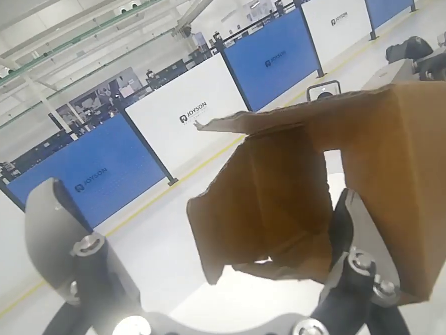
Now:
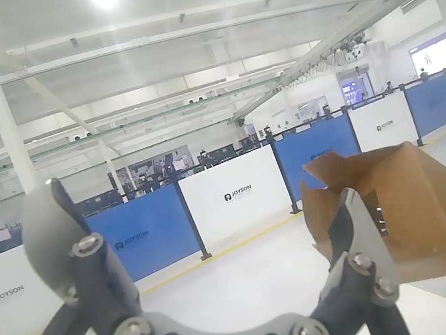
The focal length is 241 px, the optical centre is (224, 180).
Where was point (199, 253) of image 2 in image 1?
[165, 180]
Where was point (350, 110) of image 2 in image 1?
[304, 3]
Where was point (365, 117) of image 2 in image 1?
[319, 10]
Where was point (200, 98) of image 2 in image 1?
[134, 5]
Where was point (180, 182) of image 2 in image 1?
[128, 108]
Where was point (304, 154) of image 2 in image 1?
[258, 60]
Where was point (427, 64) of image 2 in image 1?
out of view
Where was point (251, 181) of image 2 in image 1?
[206, 97]
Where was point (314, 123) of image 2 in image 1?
[267, 22]
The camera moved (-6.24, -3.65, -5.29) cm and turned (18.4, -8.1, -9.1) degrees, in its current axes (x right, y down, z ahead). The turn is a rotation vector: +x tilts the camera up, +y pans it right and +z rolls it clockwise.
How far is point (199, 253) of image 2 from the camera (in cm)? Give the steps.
In image 1: (165, 180)
Lens distortion: small
Corrected for the turn = (165, 180) rotated by (-18.4, 8.1, 9.1) degrees = (193, 252)
Parallax in x = 193 - 199 = -6 px, too small to triangulate
Depth ≈ 328.0 cm
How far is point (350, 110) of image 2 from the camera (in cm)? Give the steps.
In image 1: (304, 3)
Lens distortion: too large to triangulate
Depth ≈ 364.1 cm
